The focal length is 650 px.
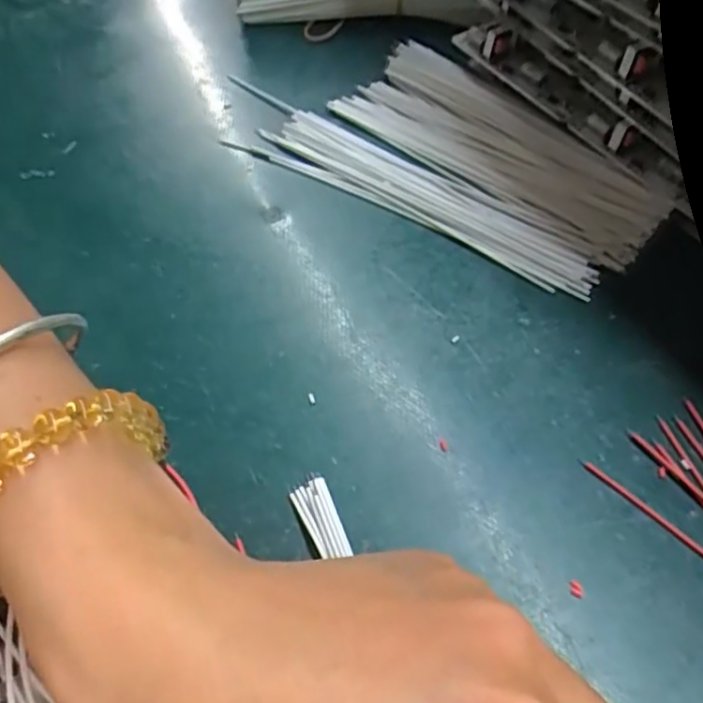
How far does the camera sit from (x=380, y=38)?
0.987ft

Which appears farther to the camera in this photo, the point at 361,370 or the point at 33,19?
the point at 33,19

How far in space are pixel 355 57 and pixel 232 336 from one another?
0.155 metres

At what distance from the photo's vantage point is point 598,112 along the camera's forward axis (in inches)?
10.21

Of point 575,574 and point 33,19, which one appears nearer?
point 575,574

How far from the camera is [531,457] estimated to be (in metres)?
0.204

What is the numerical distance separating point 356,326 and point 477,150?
0.327ft

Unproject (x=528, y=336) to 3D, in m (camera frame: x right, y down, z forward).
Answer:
(0.062, -0.005, 0.228)

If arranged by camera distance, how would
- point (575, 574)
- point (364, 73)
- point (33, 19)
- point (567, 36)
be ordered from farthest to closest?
point (33, 19) > point (364, 73) > point (567, 36) > point (575, 574)

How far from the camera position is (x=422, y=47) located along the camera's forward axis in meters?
0.300

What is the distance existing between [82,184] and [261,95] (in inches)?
3.47

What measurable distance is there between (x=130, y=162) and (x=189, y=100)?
0.041 meters

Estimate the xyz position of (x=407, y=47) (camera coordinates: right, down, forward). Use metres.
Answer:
(0.025, -0.138, 0.296)

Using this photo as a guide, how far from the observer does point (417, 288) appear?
0.237m

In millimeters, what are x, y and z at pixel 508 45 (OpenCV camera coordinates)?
(67, -130, 279)

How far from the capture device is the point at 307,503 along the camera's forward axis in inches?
7.57

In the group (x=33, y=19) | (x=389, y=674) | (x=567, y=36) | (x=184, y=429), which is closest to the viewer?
(x=389, y=674)

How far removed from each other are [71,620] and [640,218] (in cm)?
22.9

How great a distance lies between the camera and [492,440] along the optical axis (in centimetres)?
20.6

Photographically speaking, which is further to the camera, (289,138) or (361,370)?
(289,138)

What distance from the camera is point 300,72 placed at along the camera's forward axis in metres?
0.298

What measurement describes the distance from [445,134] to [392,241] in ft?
0.204

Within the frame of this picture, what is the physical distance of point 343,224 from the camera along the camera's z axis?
0.838ft
